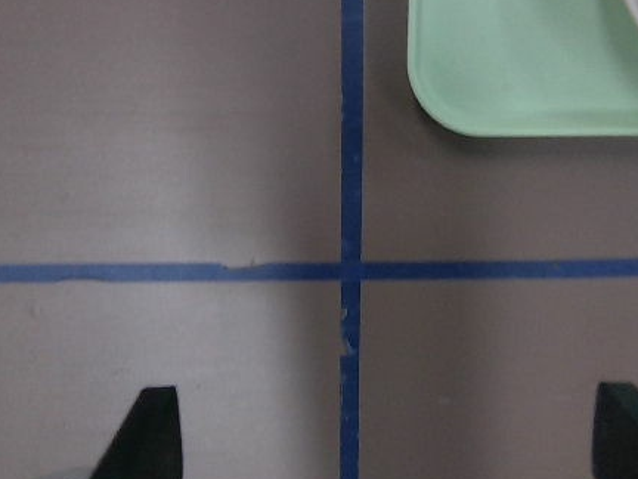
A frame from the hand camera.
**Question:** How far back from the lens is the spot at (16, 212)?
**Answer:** Around 332 millimeters.

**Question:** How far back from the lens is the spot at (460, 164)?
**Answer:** Around 324 millimeters.

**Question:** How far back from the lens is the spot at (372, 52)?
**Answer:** Around 310 millimeters.

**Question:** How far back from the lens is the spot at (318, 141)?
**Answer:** Around 321 millimeters.

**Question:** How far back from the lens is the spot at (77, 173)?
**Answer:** Around 327 millimeters.

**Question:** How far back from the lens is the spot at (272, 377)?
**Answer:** Around 356 millimeters.

